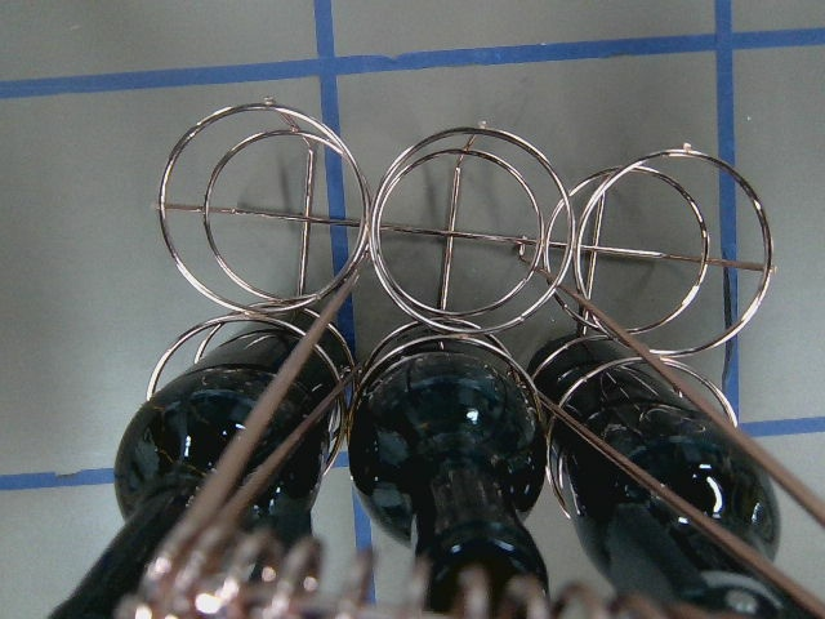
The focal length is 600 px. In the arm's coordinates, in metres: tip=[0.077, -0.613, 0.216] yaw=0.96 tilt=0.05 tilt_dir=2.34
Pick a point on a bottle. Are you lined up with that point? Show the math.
Bottle: pixel (175, 439)
Spot straight below the gripper: (460, 529)
Gap right in the picture ≈ -0.089 m
Gap up in the picture ≈ 0.017 m
Picture right, in the arm's axes = (cos(yaw), sin(yaw)) = (cos(0.96), sin(0.96)) = (0.574, 0.819)
Picture up, in the arm's axes = (-sin(yaw), cos(yaw)) = (-0.819, 0.574)
Move = gap right × picture right + gap up × picture up = -0.089 × (0.574, 0.819) + 0.017 × (-0.819, 0.574) = (-0.065, -0.063) m
New position = tip + move = (0.077, -0.613) + (-0.065, -0.063) = (0.012, -0.676) m
Length of the move = √((-0.065)² + (-0.063)²) = 0.091 m
Lined up (within 0.02 m)? 0.091 ≥ 0.02, so no
